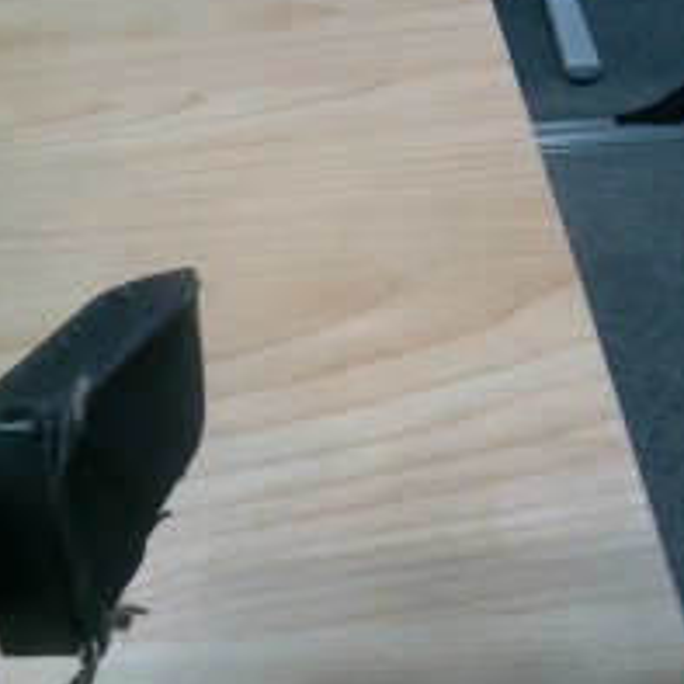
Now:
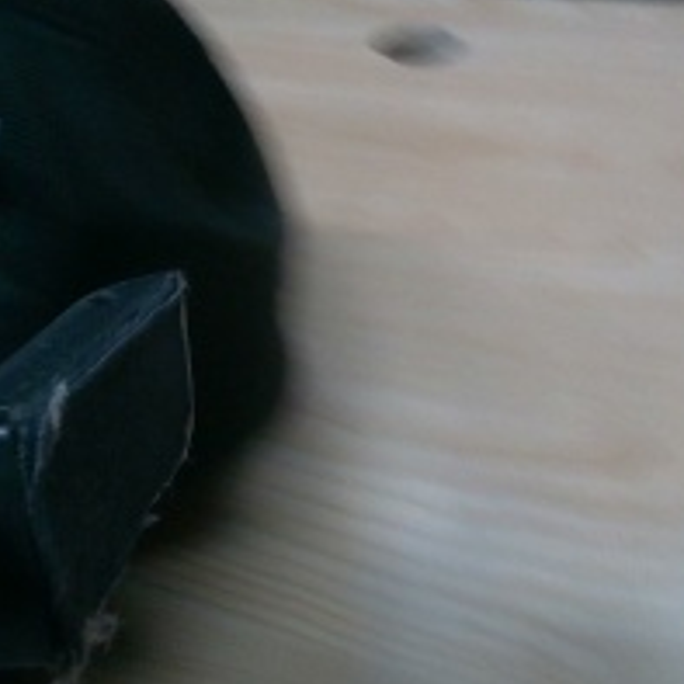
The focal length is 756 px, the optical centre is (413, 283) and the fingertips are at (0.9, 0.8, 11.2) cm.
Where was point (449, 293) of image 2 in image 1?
out of view
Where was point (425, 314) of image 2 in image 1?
out of view
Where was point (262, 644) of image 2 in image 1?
out of view
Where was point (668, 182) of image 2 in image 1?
[241, 33]
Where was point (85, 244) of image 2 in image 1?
out of view
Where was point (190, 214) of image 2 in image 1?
out of view
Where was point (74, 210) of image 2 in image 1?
out of view
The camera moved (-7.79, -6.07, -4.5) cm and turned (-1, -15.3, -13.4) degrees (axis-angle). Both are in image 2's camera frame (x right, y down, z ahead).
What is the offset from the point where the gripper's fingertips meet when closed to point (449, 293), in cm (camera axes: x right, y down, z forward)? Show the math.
Match in image 1: out of view, so can't triangulate
Estimated depth ≈ 29.9 cm
Right of the camera = (x - centre x) · depth / focal length = (449 - 413) · 29.9 / 756 = 1.4 cm
Down from the camera = (y - centre y) · depth / focal length = (293 - 283) · 29.9 / 756 = 0.4 cm
Offset = (right, down, depth) - fingertips = (1.4, 0.4, 29.9) - (0.9, 0.8, 11.2) = (0.5, -0.4, 18.7) cm
Would the fingertips close on that exact spot? no
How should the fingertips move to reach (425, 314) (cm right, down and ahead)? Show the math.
Match in image 1: out of view, so can't triangulate
Estimated depth ≈ 29.1 cm
Right of the camera = (x - centre x) · depth / focal length = (425 - 413) · 29.1 / 756 = 0.5 cm
Down from the camera = (y - centre y) · depth / focal length = (314 - 283) · 29.1 / 756 = 1.2 cm
Offset = (right, down, depth) - fingertips = (0.5, 1.2, 29.1) - (0.9, 0.8, 11.2) = (-0.4, 0.4, 17.9) cm
Would the fingertips close on that exact spot? no
